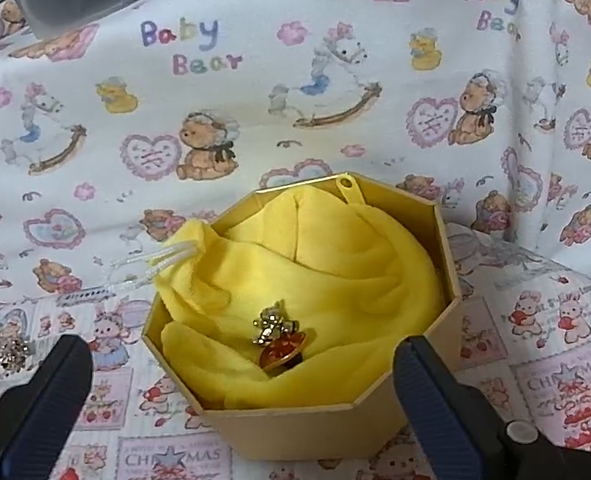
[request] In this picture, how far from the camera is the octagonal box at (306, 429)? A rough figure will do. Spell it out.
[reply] One hundred thirty-three millimetres
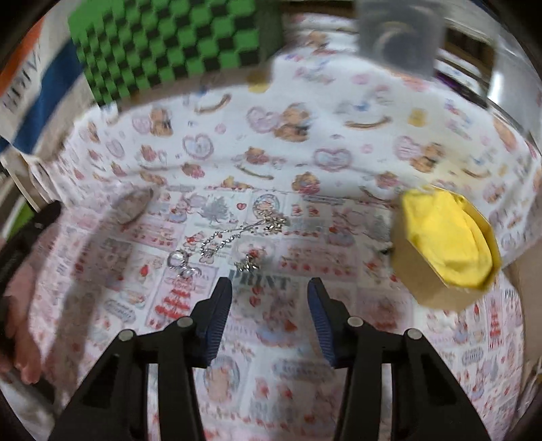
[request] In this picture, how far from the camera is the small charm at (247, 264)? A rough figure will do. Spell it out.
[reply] One hundred eighty-one millimetres
